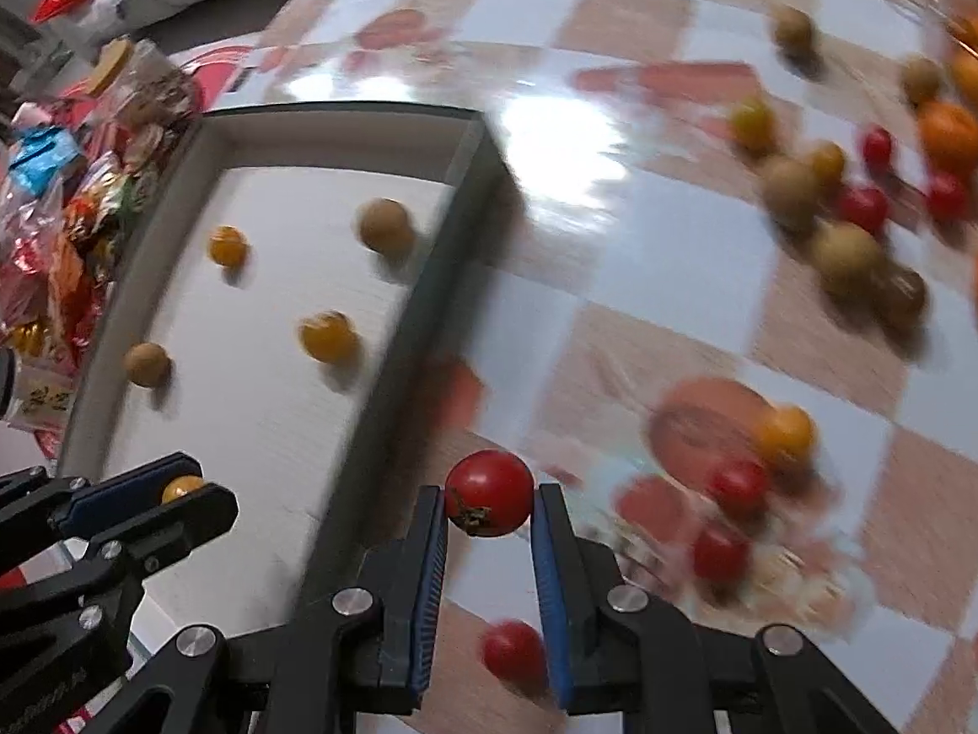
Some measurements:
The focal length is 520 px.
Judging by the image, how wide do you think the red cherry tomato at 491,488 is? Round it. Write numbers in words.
Two centimetres.

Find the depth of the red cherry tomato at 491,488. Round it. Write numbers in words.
Eleven centimetres.

